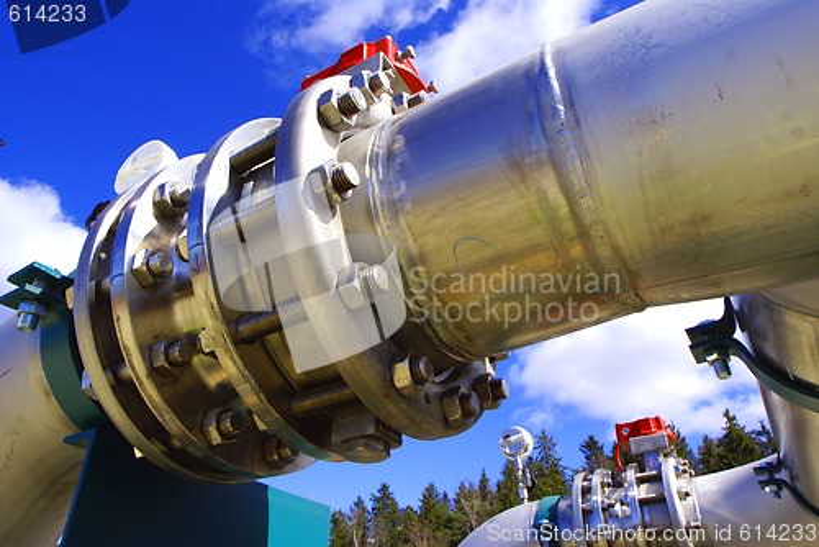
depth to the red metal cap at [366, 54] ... 117.5 cm
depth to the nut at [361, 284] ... 82.7 cm
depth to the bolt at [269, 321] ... 88.0 cm
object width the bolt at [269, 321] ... 2.1 cm
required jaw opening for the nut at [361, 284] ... 3.5 cm
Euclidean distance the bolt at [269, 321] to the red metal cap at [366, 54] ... 43.2 cm
